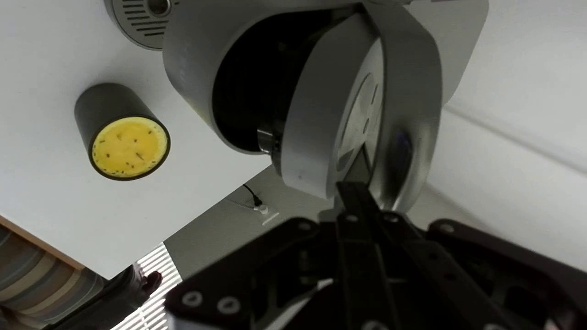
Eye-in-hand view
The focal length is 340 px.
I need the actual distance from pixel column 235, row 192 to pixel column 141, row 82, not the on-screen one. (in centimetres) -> Roughly 74.8 centimetres.
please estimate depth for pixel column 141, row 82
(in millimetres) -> I'd estimate 455 millimetres.
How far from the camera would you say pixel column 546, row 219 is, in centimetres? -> It's roughly 74.7 centimetres from the lens.
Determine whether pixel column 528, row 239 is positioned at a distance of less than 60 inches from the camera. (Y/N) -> Y
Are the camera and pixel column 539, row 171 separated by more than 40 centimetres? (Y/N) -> Y
